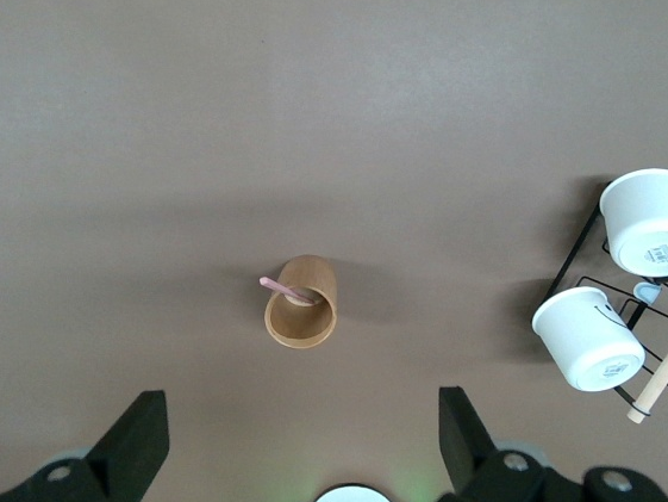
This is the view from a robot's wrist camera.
(1) To grab the cup @ <597, 353>, do I steer left or right? Tell me briefly.
Solution: From what I can see, right.
(2) How far must I push the gripper forward so the fingertips line up with the cup @ <597, 353>, in metres? Tell me briefly.
Solution: 0.309 metres along the approach axis.
